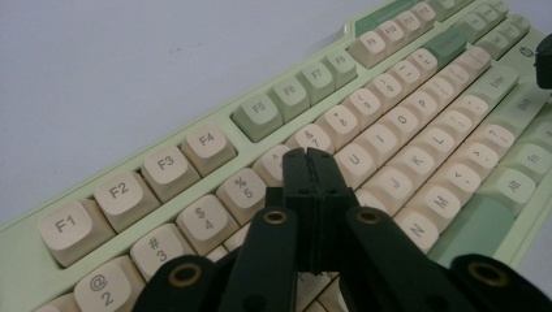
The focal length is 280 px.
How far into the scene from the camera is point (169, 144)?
114 millimetres

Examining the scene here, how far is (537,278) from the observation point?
0.440ft

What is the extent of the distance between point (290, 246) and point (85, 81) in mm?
190

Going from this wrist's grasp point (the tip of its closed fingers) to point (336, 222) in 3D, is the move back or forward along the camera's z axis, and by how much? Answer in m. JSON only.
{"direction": "back", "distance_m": 0.039}

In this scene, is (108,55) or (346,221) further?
(108,55)

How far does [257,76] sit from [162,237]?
132mm

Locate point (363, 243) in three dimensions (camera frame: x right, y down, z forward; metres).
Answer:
(0.019, 0.019, 0.060)

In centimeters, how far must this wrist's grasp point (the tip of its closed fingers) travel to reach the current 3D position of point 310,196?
3.9

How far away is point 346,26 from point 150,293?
0.188m

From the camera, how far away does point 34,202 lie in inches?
5.44

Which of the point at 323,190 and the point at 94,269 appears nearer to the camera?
the point at 323,190

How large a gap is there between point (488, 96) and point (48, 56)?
28.1cm

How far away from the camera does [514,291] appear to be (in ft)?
0.172

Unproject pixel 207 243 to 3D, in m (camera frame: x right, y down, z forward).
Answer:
(-0.025, 0.032, 0.102)

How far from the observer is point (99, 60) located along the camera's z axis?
19.5 centimetres

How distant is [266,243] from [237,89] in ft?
0.474

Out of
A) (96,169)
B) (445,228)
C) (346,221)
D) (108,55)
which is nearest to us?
(346,221)

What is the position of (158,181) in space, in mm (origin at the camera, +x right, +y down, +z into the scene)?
(-45, 10, 107)

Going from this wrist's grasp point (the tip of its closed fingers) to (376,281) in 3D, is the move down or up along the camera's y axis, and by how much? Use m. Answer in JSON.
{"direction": "down", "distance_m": 0.016}

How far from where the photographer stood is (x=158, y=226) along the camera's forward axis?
107 mm

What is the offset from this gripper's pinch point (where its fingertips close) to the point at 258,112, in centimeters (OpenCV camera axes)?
(-1.8, -2.8, 1.6)

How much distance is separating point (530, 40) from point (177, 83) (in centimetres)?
25.1

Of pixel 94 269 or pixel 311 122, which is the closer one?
pixel 94 269

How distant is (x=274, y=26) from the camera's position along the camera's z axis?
230 mm

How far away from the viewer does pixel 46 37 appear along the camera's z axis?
0.204 m

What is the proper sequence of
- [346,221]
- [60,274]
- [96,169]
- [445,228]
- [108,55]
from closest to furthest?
[346,221] < [60,274] < [445,228] < [96,169] < [108,55]

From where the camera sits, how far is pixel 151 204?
0.109 metres
